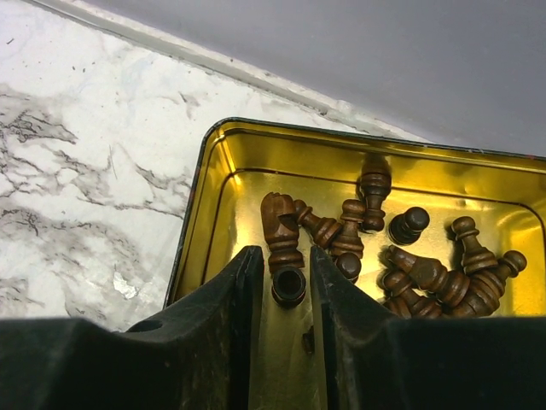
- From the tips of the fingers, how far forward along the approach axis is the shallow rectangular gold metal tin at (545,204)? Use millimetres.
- 36 millimetres
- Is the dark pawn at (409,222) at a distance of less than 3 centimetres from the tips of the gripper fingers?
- no
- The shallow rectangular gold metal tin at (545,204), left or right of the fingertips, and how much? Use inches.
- right: 5.0 inches
